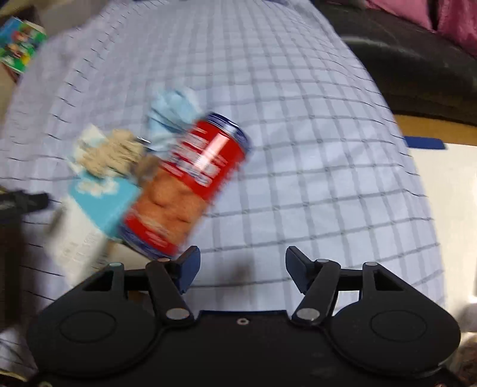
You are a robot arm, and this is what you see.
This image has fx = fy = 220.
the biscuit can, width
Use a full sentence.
Side to side, the width of the biscuit can is about 59 millimetres.
